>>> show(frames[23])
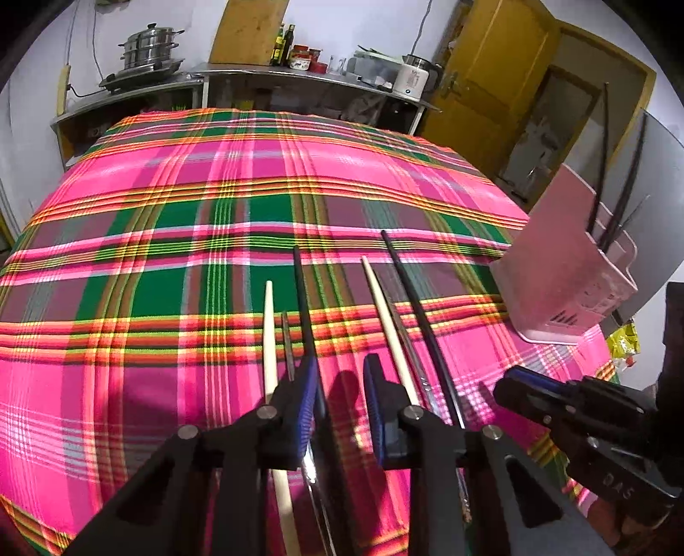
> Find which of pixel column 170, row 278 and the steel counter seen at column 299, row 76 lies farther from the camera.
steel counter seen at column 299, row 76
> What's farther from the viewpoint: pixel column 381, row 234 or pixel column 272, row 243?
pixel column 381, row 234
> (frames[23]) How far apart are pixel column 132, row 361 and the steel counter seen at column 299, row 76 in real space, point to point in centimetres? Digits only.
112.3
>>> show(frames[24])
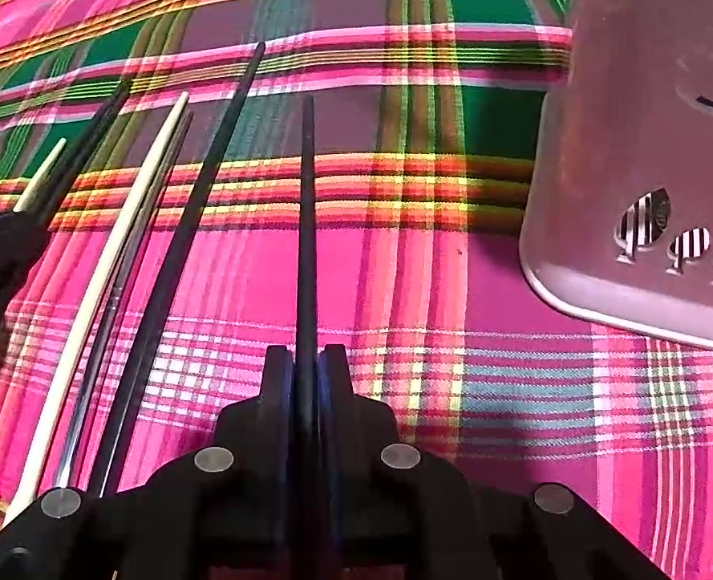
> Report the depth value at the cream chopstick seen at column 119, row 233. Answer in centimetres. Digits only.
16.0
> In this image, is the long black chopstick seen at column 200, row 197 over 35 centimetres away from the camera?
no
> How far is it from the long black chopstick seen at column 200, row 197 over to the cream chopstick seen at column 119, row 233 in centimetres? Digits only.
3.3
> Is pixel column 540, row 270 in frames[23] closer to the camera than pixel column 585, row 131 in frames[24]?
no
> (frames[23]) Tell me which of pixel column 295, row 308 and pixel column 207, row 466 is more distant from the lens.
pixel column 295, row 308
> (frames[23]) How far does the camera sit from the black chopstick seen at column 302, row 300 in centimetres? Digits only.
16.0
